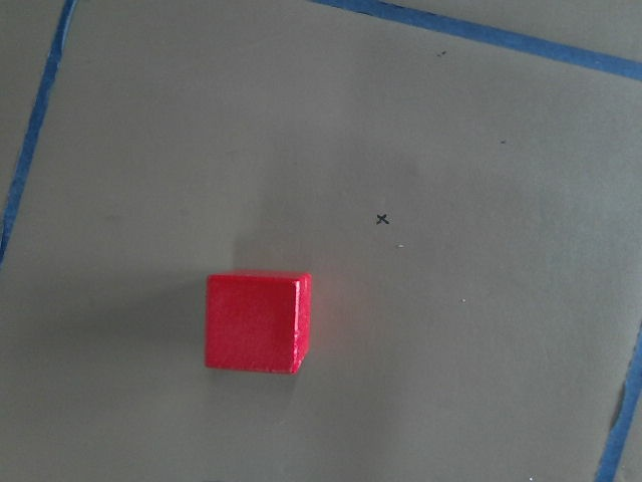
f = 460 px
Quick one: depth of the spot at pixel (139, 303)? Measure in meters. Roughly is fine.
=> About 0.30 m.
How far away from the viewer does the spot at pixel (533, 131) sit? Measure in meters. Roughly is fine.
=> About 0.28 m.
For this image, determine the depth of the spot at pixel (536, 435). Measure in meters. Roughly is fine.
=> About 0.28 m.
Estimate how far from the lens the spot at pixel (302, 239) is. Measure in meters. Roughly is fine.
=> About 0.29 m.
Depth to the spot at pixel (124, 69), please. Measure in meters. Roughly is fine.
=> About 0.30 m.
how far away is the spot at pixel (580, 310) from the camera in this shot
Measure in meters. Roughly is fine.
=> About 0.27 m.
From where this photo was taken, how far away is the spot at pixel (4, 374)? Measure in meters. Roughly is fine.
=> About 0.31 m.
Straight-line distance, the spot at pixel (139, 303) to the spot at pixel (580, 310)? Measure in meters. Roughly is fine.
=> About 0.27 m.
